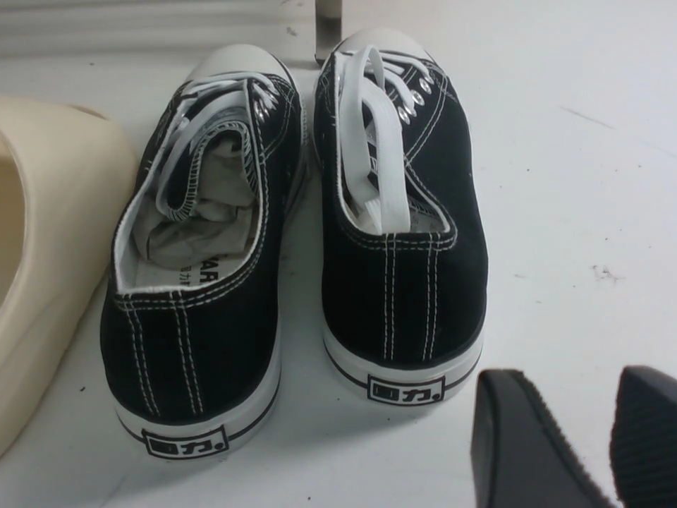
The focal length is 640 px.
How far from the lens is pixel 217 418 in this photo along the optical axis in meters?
0.232

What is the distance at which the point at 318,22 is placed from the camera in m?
0.468

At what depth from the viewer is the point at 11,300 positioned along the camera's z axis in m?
0.240

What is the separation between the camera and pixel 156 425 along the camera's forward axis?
0.752ft

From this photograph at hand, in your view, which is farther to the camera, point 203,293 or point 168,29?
point 168,29

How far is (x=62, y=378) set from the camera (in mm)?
280

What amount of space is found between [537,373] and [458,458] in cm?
5.5

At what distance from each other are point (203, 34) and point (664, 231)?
0.346m

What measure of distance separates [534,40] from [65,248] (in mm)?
377

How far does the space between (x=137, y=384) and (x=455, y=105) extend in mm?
209

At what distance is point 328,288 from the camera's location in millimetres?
256

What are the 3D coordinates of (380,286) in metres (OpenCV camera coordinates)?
(0.015, 0.012, 0.226)

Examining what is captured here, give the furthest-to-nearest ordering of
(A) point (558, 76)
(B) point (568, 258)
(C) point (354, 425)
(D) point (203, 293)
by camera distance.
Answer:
(A) point (558, 76) → (B) point (568, 258) → (C) point (354, 425) → (D) point (203, 293)

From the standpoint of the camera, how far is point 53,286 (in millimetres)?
261

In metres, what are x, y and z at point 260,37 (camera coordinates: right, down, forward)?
(-0.059, -0.164, 0.484)

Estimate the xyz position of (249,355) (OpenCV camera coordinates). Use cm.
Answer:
(-3.3, 3.7, 23.2)

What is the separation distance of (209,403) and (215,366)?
1.6 centimetres

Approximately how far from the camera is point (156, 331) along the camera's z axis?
0.670ft

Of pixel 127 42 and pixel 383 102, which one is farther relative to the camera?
pixel 127 42

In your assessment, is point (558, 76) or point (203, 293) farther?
point (558, 76)

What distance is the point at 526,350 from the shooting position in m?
0.286

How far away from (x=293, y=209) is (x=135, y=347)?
162 millimetres

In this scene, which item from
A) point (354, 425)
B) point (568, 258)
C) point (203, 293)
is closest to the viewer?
point (203, 293)
